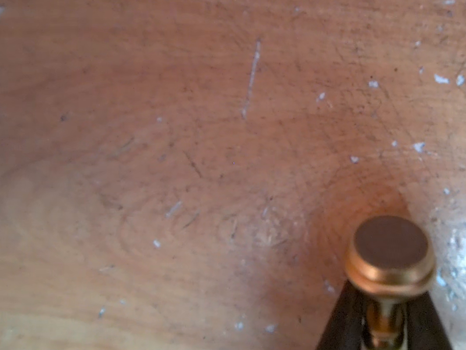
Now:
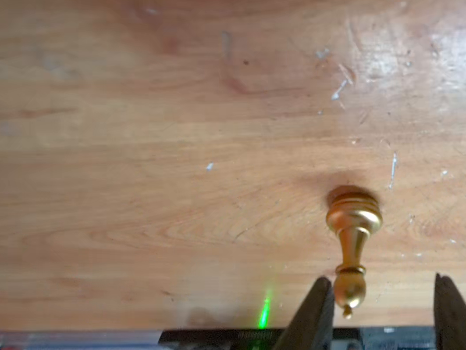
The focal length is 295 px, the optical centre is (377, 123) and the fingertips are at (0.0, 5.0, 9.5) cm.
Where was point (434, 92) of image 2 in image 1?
out of view
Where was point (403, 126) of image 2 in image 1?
out of view
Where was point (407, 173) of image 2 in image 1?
[271, 87]
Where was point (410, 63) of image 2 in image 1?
out of view
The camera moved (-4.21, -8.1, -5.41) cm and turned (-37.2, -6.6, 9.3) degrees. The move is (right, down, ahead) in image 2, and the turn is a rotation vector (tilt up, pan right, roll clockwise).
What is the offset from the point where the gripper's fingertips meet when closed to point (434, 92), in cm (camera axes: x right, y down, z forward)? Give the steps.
Match in image 1: out of view, so can't triangulate
Depth by eye ≈ 9.8 cm
Right of the camera = (x - centre x) × depth / focal length = (434 - 377) × 9.8 / 295 = 1.9 cm
Down from the camera = (y - centre y) × depth / focal length = (92 - 123) × 9.8 / 295 = -1.0 cm
Offset = (right, down, depth) - fingertips = (1.9, -1.0, 9.8) - (0.0, 5.0, 9.5) = (1.9, -6.0, 0.3) cm
Between the fingers? no
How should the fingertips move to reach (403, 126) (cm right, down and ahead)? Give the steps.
Match in image 1: out of view, so can't triangulate
Depth by eye ≈ 10.8 cm
Right of the camera = (x - centre x) × depth / focal length = (403 - 377) × 10.8 / 295 = 1.0 cm
Down from the camera = (y - centre y) × depth / focal length = (126 - 123) × 10.8 / 295 = 0.1 cm
Offset = (right, down, depth) - fingertips = (1.0, 0.1, 10.8) - (0.0, 5.0, 9.5) = (1.0, -4.9, 1.3) cm
Between the fingers? no
